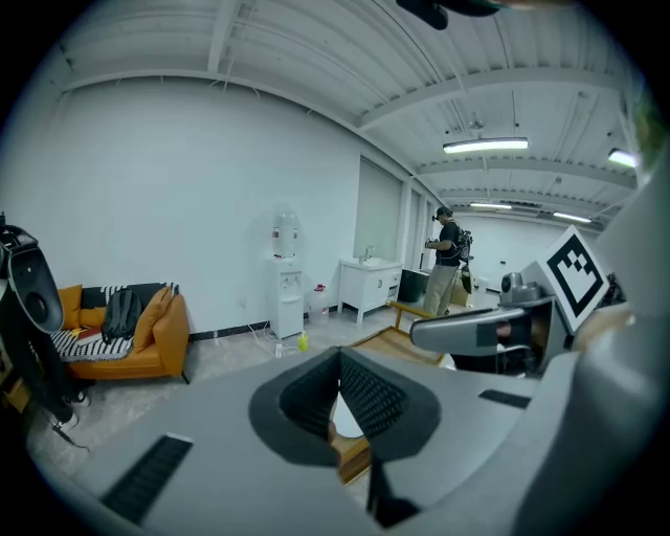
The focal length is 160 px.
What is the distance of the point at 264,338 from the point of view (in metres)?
1.531

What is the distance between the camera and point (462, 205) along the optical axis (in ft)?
13.767

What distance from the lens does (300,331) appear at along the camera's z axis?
171.4 centimetres

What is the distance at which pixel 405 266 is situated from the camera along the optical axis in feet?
12.632

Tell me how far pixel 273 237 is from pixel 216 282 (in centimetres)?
72.9

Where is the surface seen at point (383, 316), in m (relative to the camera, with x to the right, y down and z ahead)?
(0.756, 0.732, 2.288)

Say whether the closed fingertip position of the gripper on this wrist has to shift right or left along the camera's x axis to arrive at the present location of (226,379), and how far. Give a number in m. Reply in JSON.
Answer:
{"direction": "left", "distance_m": 0.064}

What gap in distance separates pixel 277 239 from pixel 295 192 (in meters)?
0.620

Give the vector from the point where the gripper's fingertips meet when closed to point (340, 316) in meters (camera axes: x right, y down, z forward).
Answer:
(0.089, 0.636, 2.094)

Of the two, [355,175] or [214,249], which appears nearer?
[214,249]

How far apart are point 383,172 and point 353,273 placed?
85.11 inches

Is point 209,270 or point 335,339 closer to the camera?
point 209,270

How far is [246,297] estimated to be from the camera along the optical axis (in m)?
1.547

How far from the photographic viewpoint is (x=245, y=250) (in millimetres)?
1463

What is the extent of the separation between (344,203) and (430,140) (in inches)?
74.02

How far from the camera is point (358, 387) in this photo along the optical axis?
7.9cm

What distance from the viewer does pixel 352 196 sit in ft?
7.182

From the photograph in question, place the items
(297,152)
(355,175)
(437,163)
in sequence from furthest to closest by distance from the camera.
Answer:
(437,163), (355,175), (297,152)

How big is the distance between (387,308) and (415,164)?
306.1cm

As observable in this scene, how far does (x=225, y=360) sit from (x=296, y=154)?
2.249 metres

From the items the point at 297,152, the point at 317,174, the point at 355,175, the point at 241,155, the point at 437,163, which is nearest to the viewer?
the point at 241,155

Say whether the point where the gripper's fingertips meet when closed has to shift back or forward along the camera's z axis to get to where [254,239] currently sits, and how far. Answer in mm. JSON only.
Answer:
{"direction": "forward", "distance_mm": 1388}

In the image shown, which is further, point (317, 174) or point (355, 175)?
point (355, 175)

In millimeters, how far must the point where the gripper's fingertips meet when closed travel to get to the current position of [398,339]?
666

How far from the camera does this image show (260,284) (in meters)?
1.613

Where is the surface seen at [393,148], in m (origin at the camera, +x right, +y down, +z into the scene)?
(1.076, -2.202, 2.367)

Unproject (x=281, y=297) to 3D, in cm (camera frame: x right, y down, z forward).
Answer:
(-52.1, 28.7, 149.6)
